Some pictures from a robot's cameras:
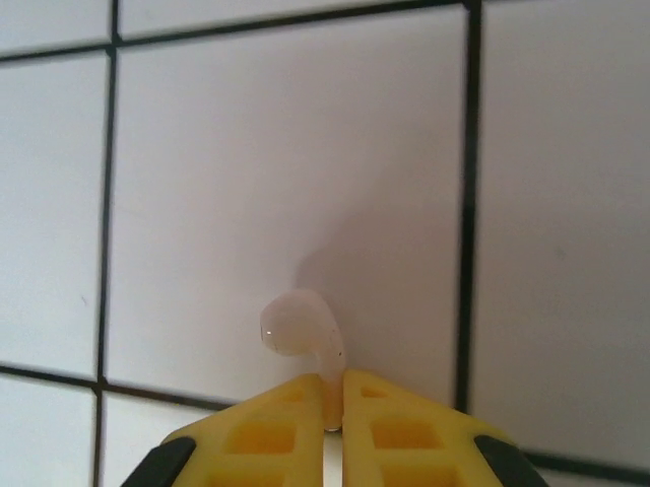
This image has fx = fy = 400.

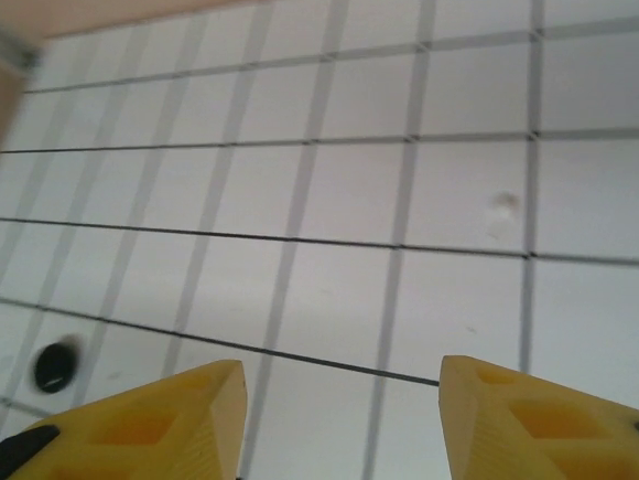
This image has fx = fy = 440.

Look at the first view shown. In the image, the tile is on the left.
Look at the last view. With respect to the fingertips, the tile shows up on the right side of the frame.
